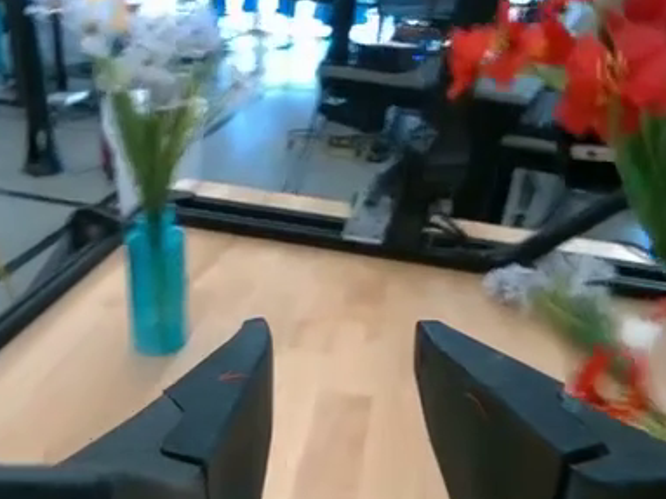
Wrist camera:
Question: Is the teal vase @ (x=153, y=279) found on the right side of the jaws from the camera's view?
[1] No
[2] Yes
Answer: [1] No

Question: Teleop check — nudging the hand 900 millimetres forward, would it still be short of the teal vase @ (x=153, y=279)?
[1] No
[2] Yes
Answer: [1] No

